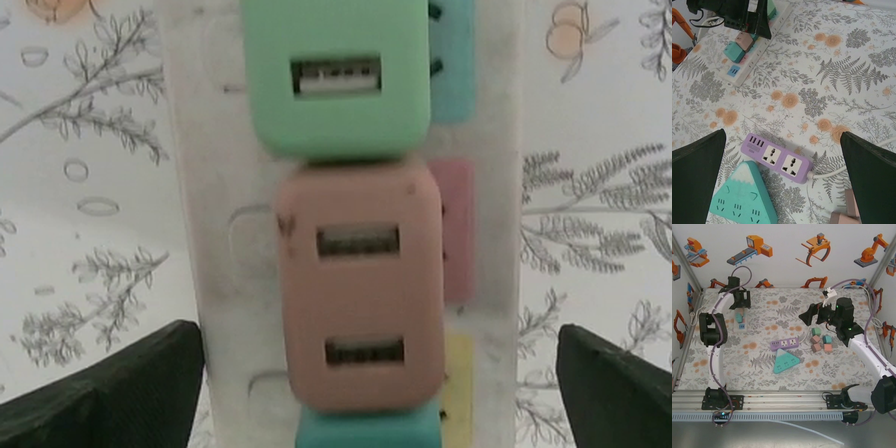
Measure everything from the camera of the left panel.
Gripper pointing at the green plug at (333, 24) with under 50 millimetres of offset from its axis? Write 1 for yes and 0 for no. 0
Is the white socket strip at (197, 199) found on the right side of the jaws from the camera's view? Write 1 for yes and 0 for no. 0
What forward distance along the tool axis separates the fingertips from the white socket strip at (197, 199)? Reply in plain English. Only counting the approach direction, the white socket strip at (197, 199) is forward of the fingertip plane by 11 millimetres.
